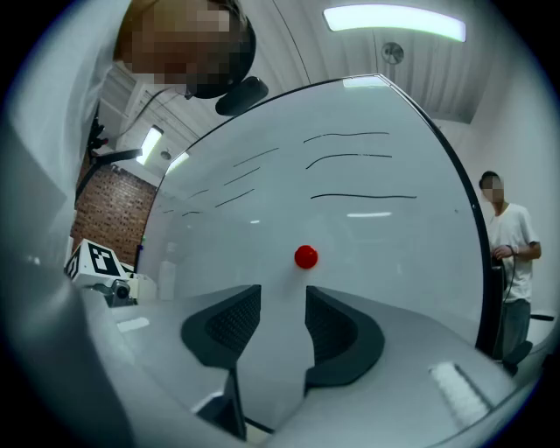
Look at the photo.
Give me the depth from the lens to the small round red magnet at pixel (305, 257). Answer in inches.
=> 5.5 in.
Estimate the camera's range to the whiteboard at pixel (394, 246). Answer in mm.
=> 115 mm.
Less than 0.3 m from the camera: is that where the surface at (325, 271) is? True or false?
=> True.
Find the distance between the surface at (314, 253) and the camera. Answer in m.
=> 0.139 m.
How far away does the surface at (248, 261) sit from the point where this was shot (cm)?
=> 18.4 cm.
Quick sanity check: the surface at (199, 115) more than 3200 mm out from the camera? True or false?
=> False.
